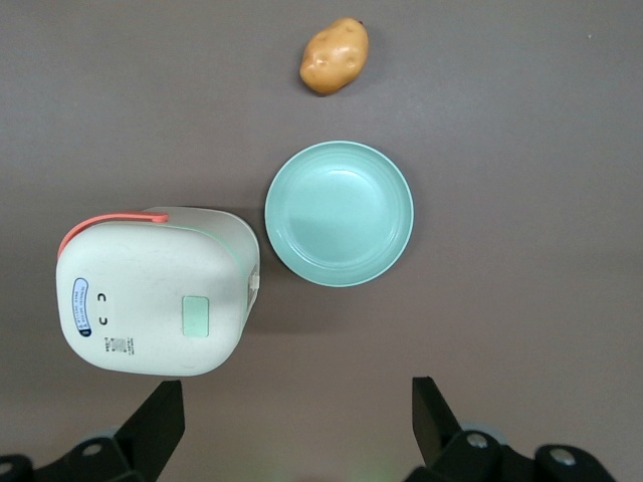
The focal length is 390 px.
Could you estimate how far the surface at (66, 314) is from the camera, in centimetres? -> Its depth is about 38.9 centimetres.
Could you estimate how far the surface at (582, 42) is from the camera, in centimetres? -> Its depth is about 48.8 centimetres.
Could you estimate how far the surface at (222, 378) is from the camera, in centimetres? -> Its depth is about 61.5 centimetres.
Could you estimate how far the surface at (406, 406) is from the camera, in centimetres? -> Its depth is about 62.1 centimetres.
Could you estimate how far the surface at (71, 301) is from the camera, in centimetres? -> Its depth is about 38.4 centimetres.
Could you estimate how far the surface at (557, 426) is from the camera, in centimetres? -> Its depth is about 62.6 centimetres.
